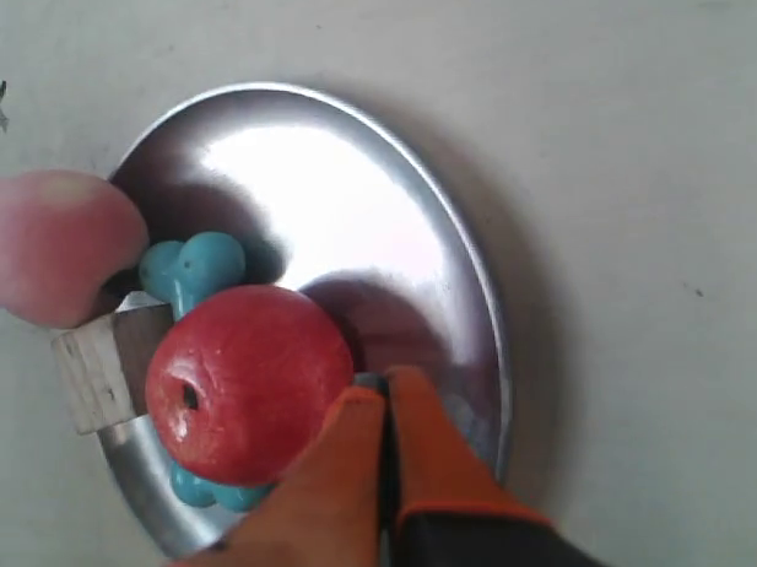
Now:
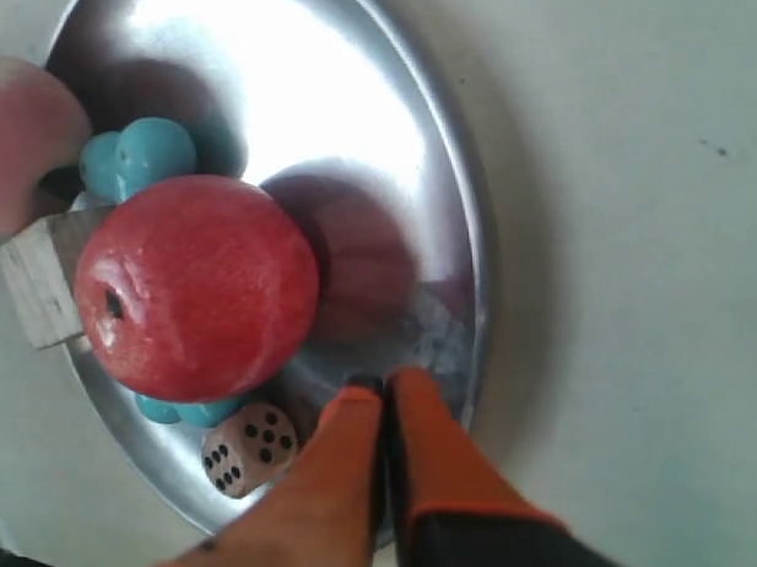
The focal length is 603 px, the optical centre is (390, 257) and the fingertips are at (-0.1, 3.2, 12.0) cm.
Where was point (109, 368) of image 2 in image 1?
[175, 453]
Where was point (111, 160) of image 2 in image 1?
[172, 266]
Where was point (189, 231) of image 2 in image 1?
[260, 335]
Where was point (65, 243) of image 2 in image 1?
[124, 338]
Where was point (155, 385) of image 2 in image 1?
[219, 469]
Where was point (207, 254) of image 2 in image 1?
[274, 356]
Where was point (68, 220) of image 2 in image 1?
[128, 317]
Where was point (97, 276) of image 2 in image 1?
[174, 372]
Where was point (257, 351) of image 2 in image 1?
[308, 441]
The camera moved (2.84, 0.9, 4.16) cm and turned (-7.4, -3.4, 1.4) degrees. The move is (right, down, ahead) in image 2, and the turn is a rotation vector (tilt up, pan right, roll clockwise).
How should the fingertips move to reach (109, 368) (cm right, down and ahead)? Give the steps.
Match in image 1: (175, 453)
Lens distortion: small
With the camera's turn undone = (175, 453) rotated by (7.4, 3.4, -1.4) degrees = (224, 372)
Shift in x = 224 - 109 = 115 px
Pixels from centre = 224 - 390 = -166 px
Depth = (focal length · move right - pixels from centre · move ahead) / shift = (603 · 2.84 - (-166) · 4.16) / 115 = (1712.52 - (-690.56)) / 115 = 2403.08 / 115 = 20.9 cm
Right of the camera = (x - centre x) · depth / focal length = (109 - 390) · 20.9 / 603 = -9.7 cm
Down from the camera = (y - centre y) · depth / focal length = (368 - 257) · 20.9 / 603 = 3.8 cm
From the fingertips = (right, down, depth) - fingertips = (-9.7, 3.8, 20.9) - (-0.1, 3.2, 12.0) = (-9.6, 0.6, 8.9) cm
Between the fingers? no
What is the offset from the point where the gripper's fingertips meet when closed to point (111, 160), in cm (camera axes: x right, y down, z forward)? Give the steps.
Match in image 1: (172, 266)
Lens distortion: small
With the camera's turn undone = (172, 266) rotated by (7.4, 3.4, -1.4) degrees = (210, 193)
Shift in x = 210 - 111 = 99 px
Pixels from centre = 210 - 390 = -180 px
Depth = (focal length · move right - pixels from centre · move ahead) / shift = (603 · 2.84 - (-180) · 4.16) / 99 = (1712.52 - (-748.8)) / 99 = 2461.32 / 99 = 24.9 cm
Right of the camera = (x - centre x) · depth / focal length = (111 - 390) · 24.9 / 603 = -11.5 cm
Down from the camera = (y - centre y) · depth / focal length = (160 - 257) · 24.9 / 603 = -4.0 cm
From the fingertips = (right, down, depth) - fingertips = (-11.5, -4.0, 24.9) - (-0.1, 3.2, 12.0) = (-11.4, -7.2, 12.9) cm
Between the fingers? no
